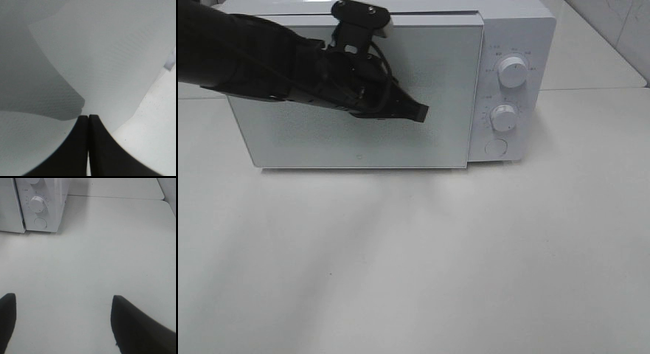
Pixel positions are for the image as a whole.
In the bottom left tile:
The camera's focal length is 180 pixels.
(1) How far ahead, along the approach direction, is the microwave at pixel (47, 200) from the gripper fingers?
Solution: Approx. 36.0 cm.
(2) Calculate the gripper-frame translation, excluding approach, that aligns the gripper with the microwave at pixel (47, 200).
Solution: Just 3.6 cm to the left and 4.8 cm up.
